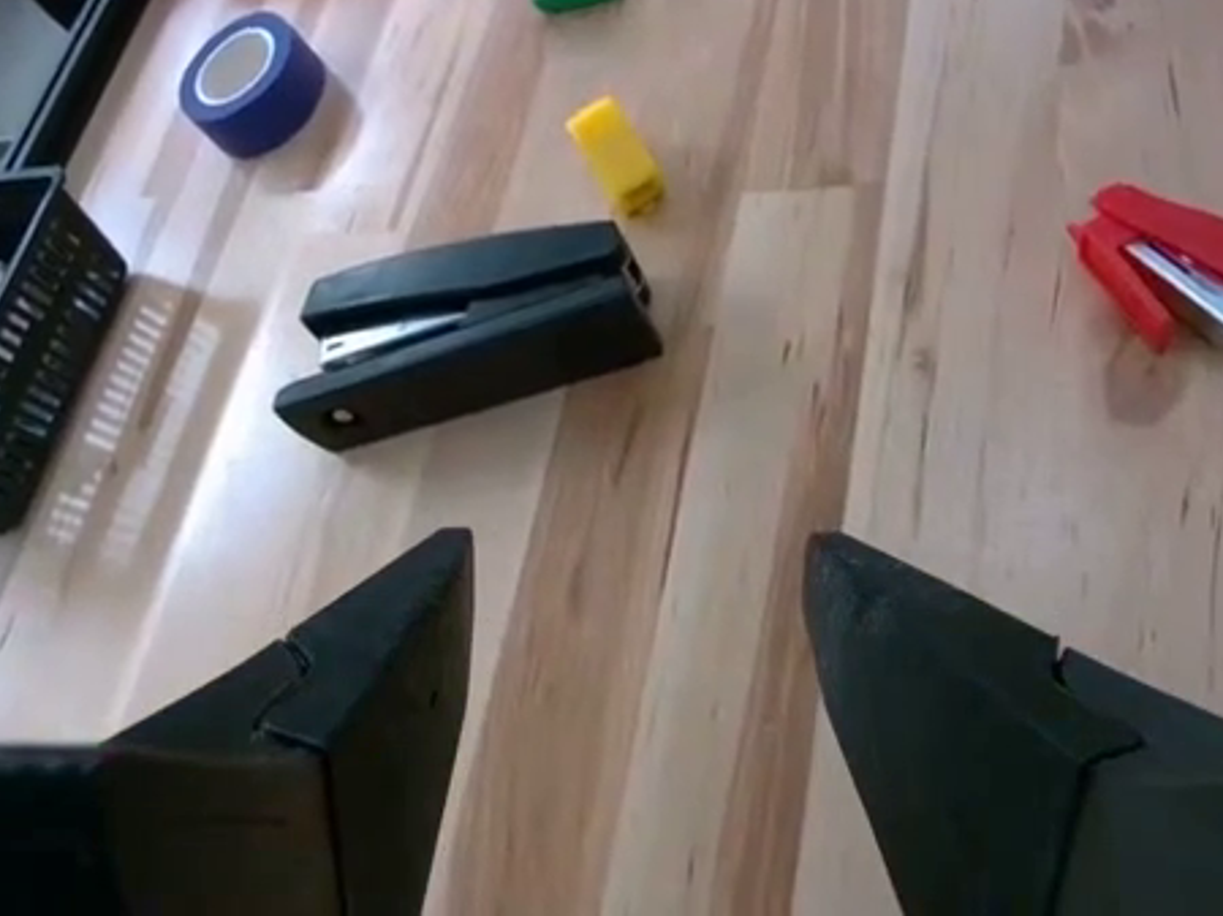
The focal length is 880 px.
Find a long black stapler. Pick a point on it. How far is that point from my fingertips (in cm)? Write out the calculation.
Where the fingertips would meet: at (641, 588), depth ≈ 11.0 cm
Long black stapler: at (474, 338), depth ≈ 26.1 cm
Ahead = object depth - fingertip depth = 26.1 - 11.0 = 15.1 cm
Right of the fingertips ≈ -3.5 cm
Down from the fingertips ≈ -4.7 cm
Straight-line distance = √(ahead² + right² + down²) = √(15.1² + (-3.5)² + (-4.7)²) = 16.2 cm
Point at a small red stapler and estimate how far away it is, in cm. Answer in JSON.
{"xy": [1170, 259], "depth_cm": 20.9}
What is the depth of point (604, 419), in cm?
26.9
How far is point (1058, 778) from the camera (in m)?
0.060
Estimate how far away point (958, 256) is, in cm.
24.5
